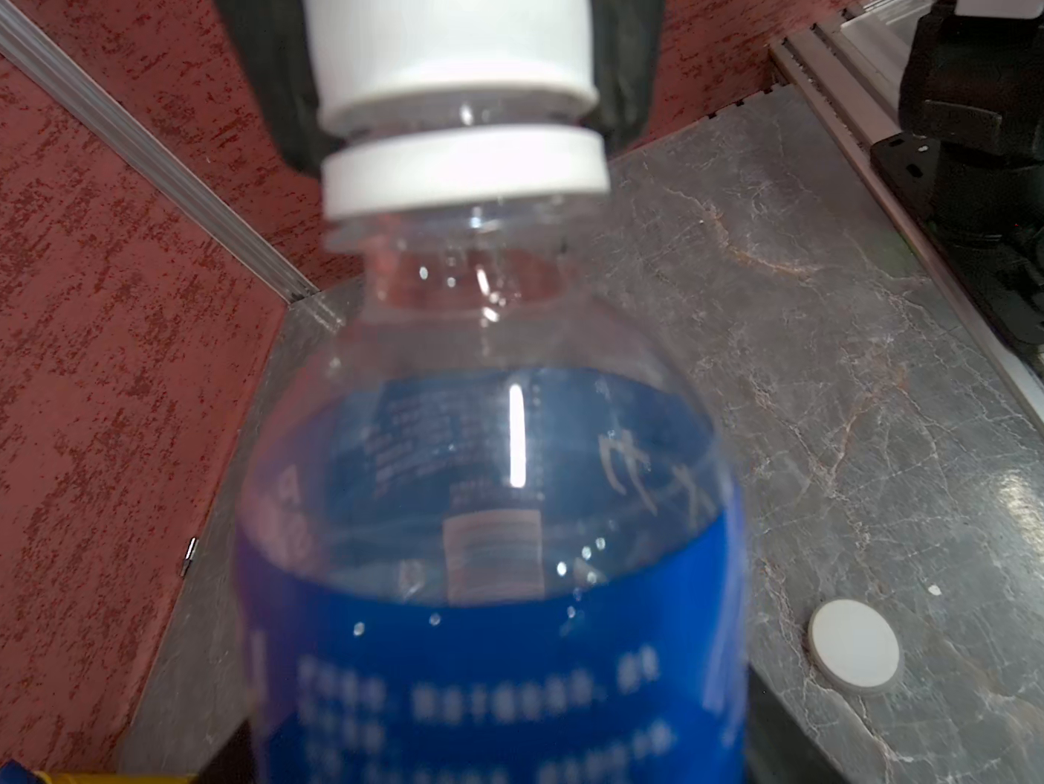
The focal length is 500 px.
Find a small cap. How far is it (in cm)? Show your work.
Position in the image: (854, 646)
Edges: (826, 675), (883, 617)
Span in the image = sqrt((883 - 826)**2 + (675 - 617)**2) = 81 px
True span ~ 4.0 cm
Distance = focal length * true span / span in the image = 500 * 4.0 / 81 = 24.7 cm
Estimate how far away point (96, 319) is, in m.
0.553
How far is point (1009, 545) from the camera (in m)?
0.254
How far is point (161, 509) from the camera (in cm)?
56.0
